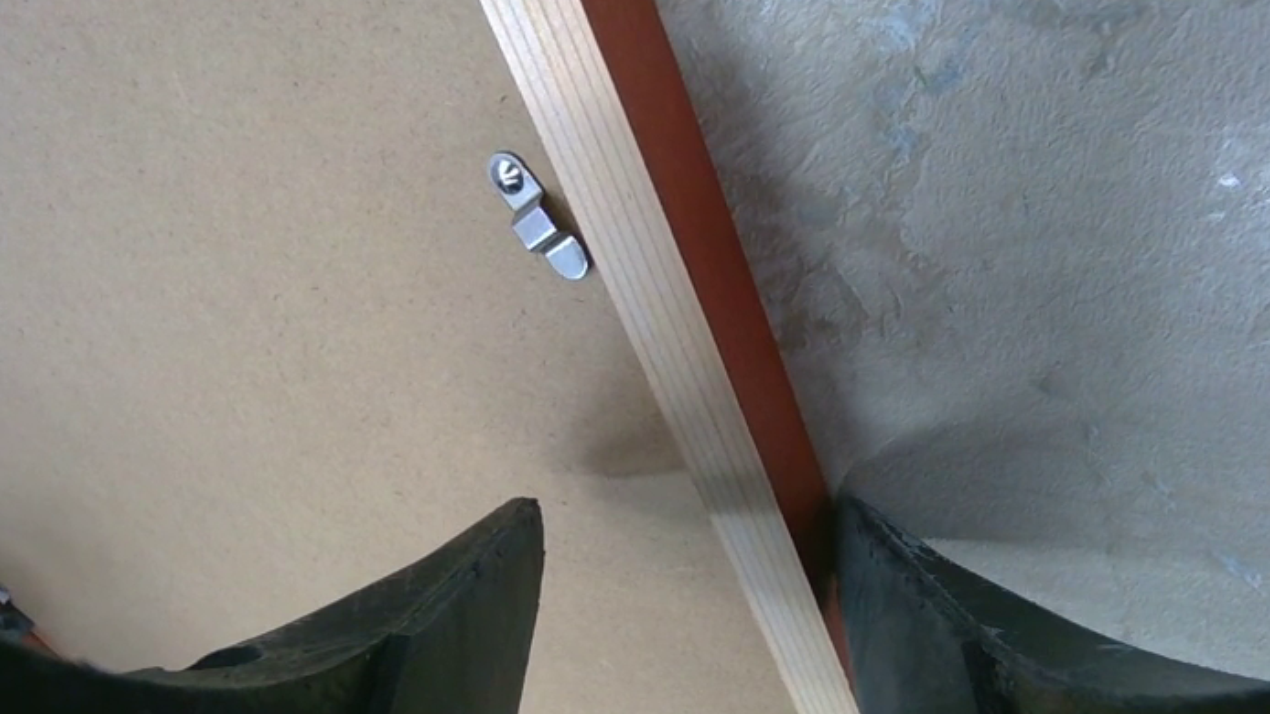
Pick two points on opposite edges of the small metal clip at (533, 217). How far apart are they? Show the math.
Actual span ~ 2.4 cm
Opposite edges: (492, 156), (575, 279)
Span in pixels = sqrt((575 - 492)**2 + (279 - 156)**2) = 148 px
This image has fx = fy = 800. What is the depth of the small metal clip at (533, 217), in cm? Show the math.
Distance = focal length * actual span / span in pixels = 800 * 2.4 / 148 = 13.0 cm
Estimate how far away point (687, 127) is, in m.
0.116
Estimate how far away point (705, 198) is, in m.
0.120
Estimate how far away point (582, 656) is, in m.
0.206
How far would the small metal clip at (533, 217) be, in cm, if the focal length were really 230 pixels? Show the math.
Distance = focal length * actual span / span in pixels = 230 * 2.4 / 148 = 3.7 cm
